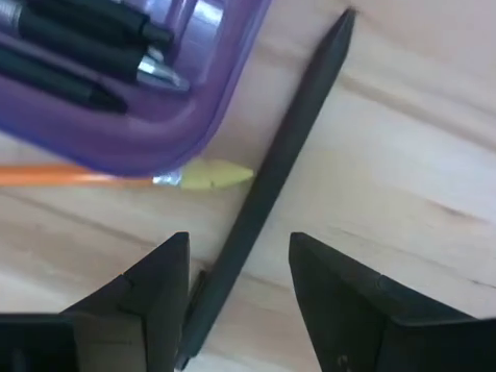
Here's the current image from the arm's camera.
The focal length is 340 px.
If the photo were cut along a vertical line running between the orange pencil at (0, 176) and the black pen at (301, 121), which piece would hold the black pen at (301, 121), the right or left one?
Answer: Right
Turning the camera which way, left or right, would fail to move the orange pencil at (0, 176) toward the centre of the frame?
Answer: Right
